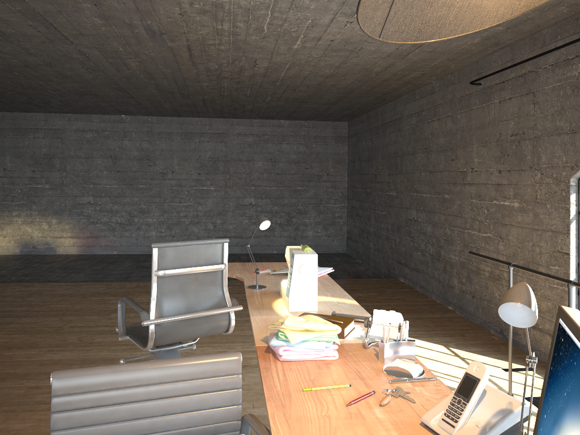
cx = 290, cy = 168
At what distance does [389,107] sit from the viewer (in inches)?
291

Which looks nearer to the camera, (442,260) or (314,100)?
(442,260)

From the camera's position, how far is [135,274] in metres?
7.34

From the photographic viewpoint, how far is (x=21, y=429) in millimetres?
2656

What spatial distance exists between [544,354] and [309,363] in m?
2.88

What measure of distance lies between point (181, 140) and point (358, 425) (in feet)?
28.4

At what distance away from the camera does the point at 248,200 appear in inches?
381

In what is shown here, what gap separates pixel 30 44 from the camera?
4.44 metres

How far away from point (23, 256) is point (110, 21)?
6663 millimetres

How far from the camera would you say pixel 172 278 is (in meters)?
2.61

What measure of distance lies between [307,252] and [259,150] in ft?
24.4

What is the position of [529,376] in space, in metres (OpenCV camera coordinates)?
(1.66, 1.44, 3.48)

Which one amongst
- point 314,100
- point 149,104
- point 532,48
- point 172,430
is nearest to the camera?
point 172,430

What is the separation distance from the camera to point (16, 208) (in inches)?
359

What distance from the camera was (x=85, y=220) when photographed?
9.27m

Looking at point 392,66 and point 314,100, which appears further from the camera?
point 314,100

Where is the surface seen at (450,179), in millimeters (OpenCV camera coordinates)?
(1720, 111, 5354)

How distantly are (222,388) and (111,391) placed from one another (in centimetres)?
29

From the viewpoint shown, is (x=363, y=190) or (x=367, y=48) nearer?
(x=367, y=48)

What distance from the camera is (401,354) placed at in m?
1.70

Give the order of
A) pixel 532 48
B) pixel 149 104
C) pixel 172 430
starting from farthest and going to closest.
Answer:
1. pixel 149 104
2. pixel 532 48
3. pixel 172 430

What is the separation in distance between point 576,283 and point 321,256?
272 inches

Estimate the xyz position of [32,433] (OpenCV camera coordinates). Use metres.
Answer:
(-1.35, 1.38, 2.61)
